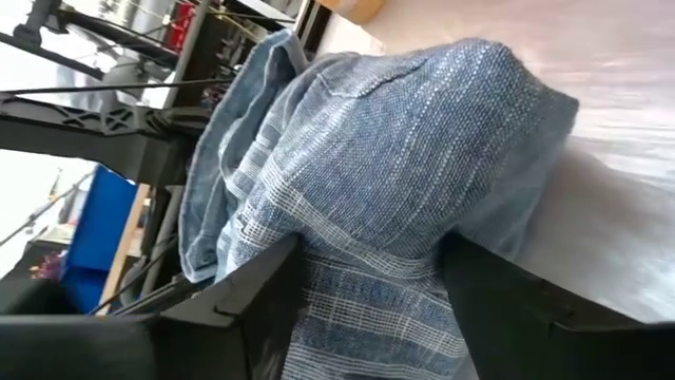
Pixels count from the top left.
<question>Work out whether the surface at [590, 119] or the surface at [8, 135] is the more distant one.</question>
<answer>surface at [8, 135]</answer>
<question>What's farther from the viewpoint: the surface at [338, 34] or the surface at [587, 303]?</question>
<answer>surface at [338, 34]</answer>
<question>what depth is the surface at [503, 112] at
Answer in centimetres. Number only.</question>
<answer>8</answer>
<question>Please report the distance between the lens and the surface at [569, 207]. Answer in centimetres. Number only.</question>
<answer>12</answer>
<question>So is the surface at [351, 364] further from the camera than 8.1 cm, would you say? (Y/N)</question>
<answer>Y</answer>
<question>Estimate the distance that separates the surface at [8, 135] and the surface at [503, 112]. Answer in centimetres. Number only.</question>
<answer>41</answer>
<question>How far apart, point to point, are the surface at [590, 119] and the surface at [338, 34] (centimetres)? Number only.</question>
<answer>33</answer>
